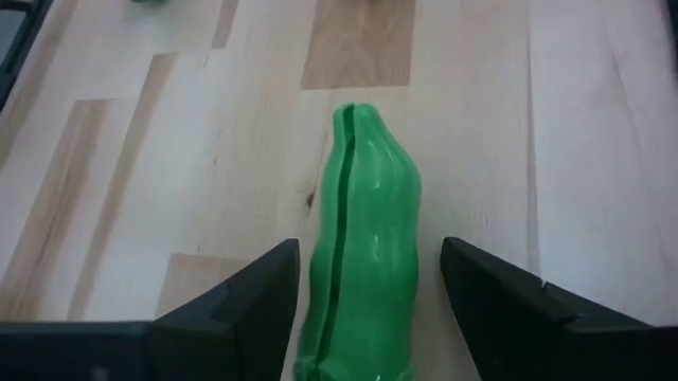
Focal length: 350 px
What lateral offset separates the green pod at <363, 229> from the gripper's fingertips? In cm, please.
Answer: 0.4 centimeters to the left
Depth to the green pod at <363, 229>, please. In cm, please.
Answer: 9.4 centimeters
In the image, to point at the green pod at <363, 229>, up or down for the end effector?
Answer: Up
